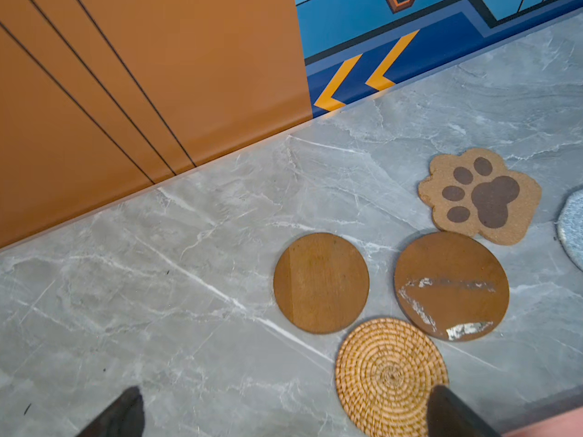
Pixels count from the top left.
What would you say the width of the plain round brown wooden coaster at 319,277 is?
A. 15.6 cm
B. 10.8 cm

B

What's the camera depth reading for the rattan coaster at 390,361?
A. 60.1 cm
B. 116.9 cm
C. 227.6 cm
D. 30.9 cm

D

